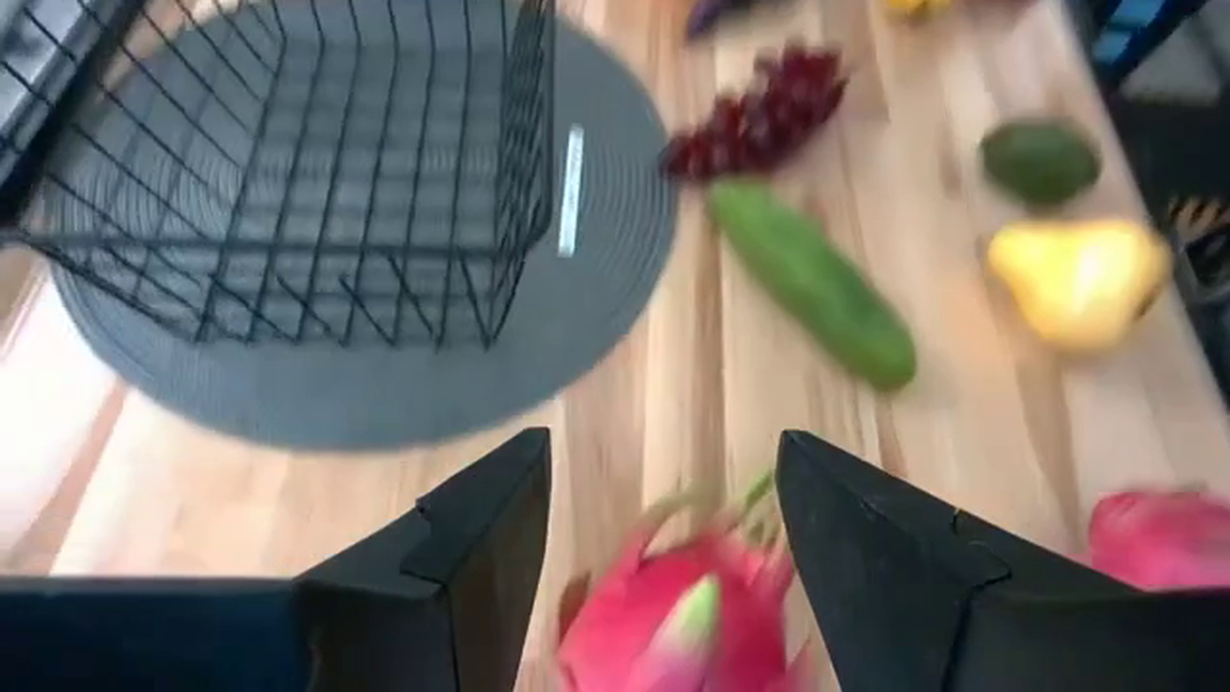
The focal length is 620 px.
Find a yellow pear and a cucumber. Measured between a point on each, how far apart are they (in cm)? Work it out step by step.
Yellow pear: pixel (1082, 270), depth: about 33.9 cm
Cucumber: pixel (800, 268), depth: about 35.0 cm
Difference across the image: about 15.3 cm
Depth difference = 35.0 - 33.9 = 1.1 cm
Total distance = sqrt(difference across the image^2 + depth difference^2) = sqrt(15.3^2 + 1.1^2) = 15.3 cm
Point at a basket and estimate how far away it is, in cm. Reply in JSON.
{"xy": [275, 154], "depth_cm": 38.3}
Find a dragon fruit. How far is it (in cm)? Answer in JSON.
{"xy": [673, 627], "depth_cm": 24.7}
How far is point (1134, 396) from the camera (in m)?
0.37
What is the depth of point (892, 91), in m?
0.47
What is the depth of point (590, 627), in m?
0.26
